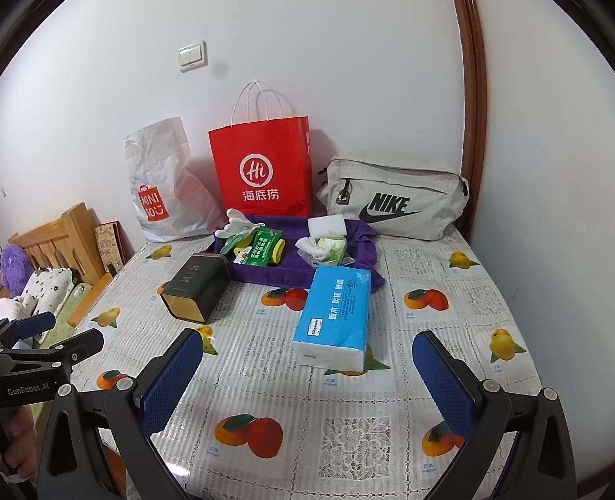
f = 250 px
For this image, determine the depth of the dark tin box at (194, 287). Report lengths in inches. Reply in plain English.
The dark tin box at (194, 287) has a depth from the camera of 14.5 inches.

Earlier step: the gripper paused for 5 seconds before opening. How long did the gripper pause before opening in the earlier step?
The gripper paused for 5 seconds.

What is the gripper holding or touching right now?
Nothing

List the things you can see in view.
Blue box, dark box, purple tray, green packet, white block, red paper bag, white plastic bag, Nike bag, tablecloth, light switch

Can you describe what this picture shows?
Open gripper jaws are in front of a table with a fruit-patterned cloth, which holds a blue box, a dark box, a purple tray of small items and three bags against a white wall.

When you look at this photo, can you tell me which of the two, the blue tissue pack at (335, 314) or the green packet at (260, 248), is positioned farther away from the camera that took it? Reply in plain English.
Looking at the blue tissue pack at (335, 314) and the green packet at (260, 248), the one further back is the green packet.

